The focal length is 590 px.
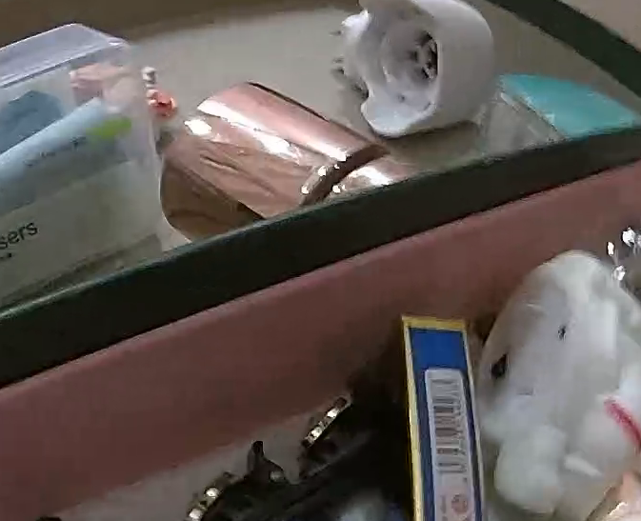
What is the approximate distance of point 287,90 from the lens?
237 mm

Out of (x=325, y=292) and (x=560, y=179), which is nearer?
(x=325, y=292)

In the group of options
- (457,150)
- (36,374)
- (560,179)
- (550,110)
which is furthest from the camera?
(457,150)

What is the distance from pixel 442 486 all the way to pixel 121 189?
0.101 meters

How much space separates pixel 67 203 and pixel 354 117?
125 millimetres

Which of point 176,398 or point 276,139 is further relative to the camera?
point 276,139

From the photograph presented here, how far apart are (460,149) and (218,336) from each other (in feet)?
0.491

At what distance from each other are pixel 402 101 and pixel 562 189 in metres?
0.096

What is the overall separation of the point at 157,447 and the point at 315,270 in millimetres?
47

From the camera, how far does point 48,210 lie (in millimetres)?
132

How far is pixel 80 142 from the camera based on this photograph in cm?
13.1

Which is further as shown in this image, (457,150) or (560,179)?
(457,150)

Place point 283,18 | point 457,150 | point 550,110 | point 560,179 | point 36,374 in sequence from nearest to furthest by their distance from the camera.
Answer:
point 36,374, point 560,179, point 550,110, point 457,150, point 283,18

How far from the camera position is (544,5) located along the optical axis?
0.226 meters

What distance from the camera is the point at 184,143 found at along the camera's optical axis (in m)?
0.139

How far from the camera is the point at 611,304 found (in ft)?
0.359

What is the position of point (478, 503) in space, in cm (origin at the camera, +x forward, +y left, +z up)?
(9.6, -3.0, -4.1)

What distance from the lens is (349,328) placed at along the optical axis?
0.384 ft

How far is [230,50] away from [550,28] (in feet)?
0.473

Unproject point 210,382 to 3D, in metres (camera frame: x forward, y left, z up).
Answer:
(0.104, 0.020, -0.022)

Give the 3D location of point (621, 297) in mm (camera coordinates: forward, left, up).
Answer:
(113, -64, -4)

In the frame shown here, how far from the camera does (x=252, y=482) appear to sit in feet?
0.365

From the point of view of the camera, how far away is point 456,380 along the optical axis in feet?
0.357
